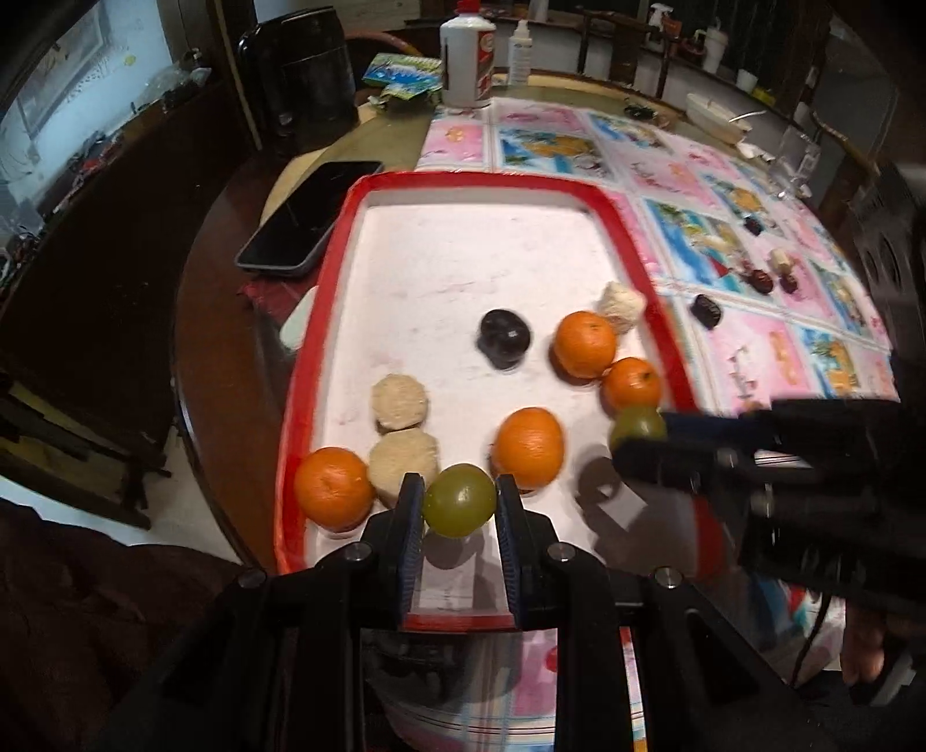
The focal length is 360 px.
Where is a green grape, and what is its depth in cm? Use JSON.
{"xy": [458, 508], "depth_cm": 10.8}
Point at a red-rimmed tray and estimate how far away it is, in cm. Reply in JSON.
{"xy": [498, 181], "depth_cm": 25.1}
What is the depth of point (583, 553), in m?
0.076
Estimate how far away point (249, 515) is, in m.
0.190
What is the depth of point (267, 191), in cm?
37.1
